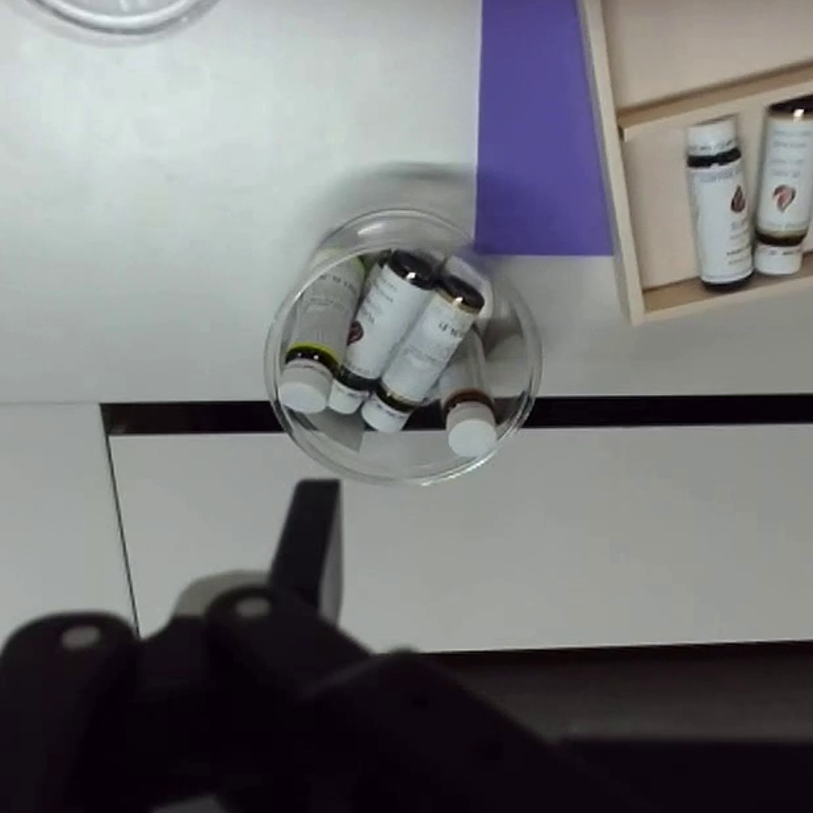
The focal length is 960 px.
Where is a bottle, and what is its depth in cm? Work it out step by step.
Location: (715, 151)
Endpoints: (711, 121), (728, 289)
Span in pixels = √((728 - 711)² + (289 - 121)²) = 169 px
Real span ≈ 7.7 cm
Depth = focal length · real span / span in pixels = 960 · 7.7 / 169 = 43.7 cm
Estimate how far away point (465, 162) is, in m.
0.444
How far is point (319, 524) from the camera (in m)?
0.138
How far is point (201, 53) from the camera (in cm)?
41.5
